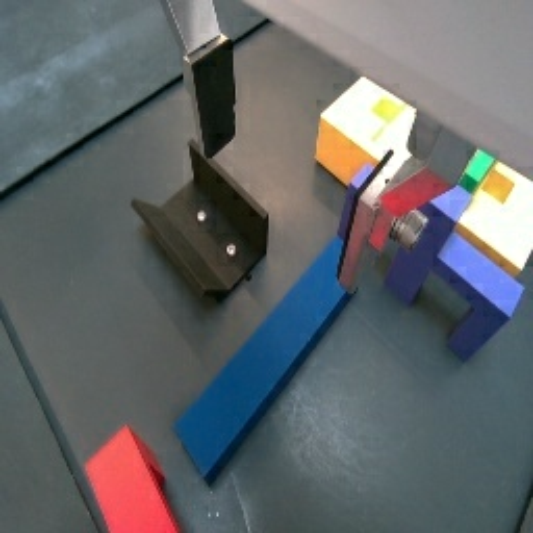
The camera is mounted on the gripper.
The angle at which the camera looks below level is 56°.
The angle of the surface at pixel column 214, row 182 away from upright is 2°.
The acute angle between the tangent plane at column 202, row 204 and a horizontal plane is 2°.
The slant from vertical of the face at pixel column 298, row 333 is 89°.
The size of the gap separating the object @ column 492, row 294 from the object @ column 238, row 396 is 71 mm.
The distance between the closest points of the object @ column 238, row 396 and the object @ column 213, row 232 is 52 mm.
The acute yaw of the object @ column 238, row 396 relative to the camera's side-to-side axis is 45°.
